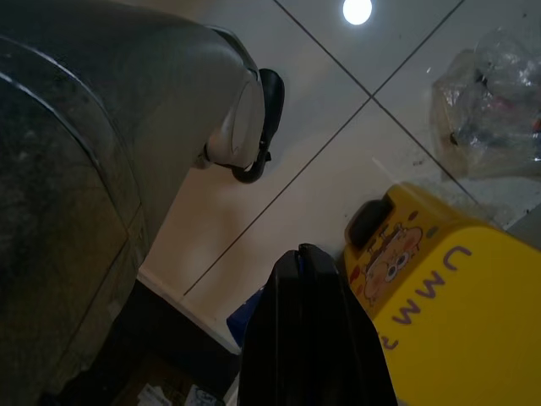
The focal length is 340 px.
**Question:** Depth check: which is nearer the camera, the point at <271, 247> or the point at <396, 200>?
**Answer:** point at <396, 200>

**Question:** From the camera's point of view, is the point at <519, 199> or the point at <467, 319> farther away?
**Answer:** point at <519, 199>

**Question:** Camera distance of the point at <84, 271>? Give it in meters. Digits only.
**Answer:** 0.129

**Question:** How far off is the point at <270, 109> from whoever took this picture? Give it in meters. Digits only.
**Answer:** 0.598

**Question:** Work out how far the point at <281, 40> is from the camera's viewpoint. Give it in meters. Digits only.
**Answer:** 0.593

